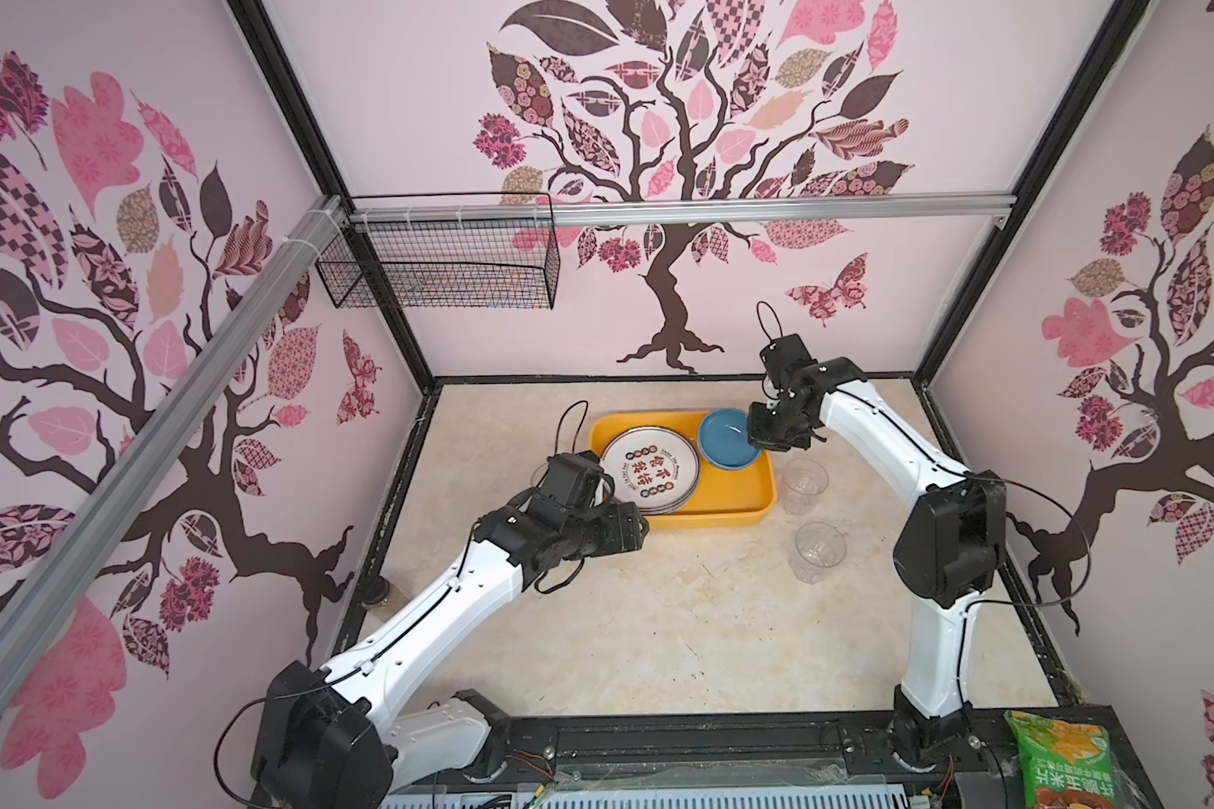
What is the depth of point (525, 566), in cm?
54.3
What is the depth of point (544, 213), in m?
0.913
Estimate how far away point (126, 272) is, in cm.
56.4
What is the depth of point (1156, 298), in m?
0.701
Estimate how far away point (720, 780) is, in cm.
74.2
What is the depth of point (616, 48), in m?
0.765
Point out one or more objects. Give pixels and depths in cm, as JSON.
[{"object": "black wire basket", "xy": [488, 263], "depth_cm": 81.1}, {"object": "green snack bag", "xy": [1067, 768], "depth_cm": 70.4}, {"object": "black base rail", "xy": [726, 752], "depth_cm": 77.0}]
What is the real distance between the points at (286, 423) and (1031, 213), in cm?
129.8
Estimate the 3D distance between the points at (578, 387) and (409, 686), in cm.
86.1
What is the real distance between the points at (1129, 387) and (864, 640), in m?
0.534
